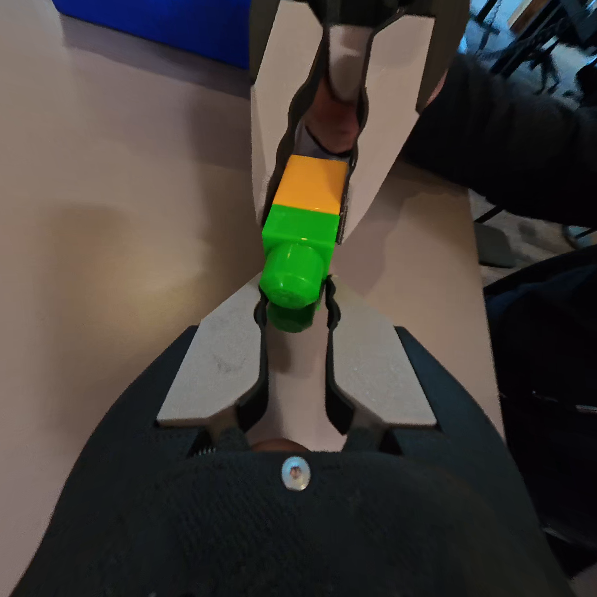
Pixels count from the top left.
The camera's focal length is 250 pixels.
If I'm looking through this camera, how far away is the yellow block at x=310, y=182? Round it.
12cm
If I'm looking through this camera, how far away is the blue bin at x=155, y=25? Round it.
23cm
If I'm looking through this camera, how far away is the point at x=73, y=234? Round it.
16cm
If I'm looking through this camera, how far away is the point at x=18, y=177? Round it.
17cm
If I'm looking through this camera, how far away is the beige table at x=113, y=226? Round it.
17cm
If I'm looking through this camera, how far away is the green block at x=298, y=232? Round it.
11cm
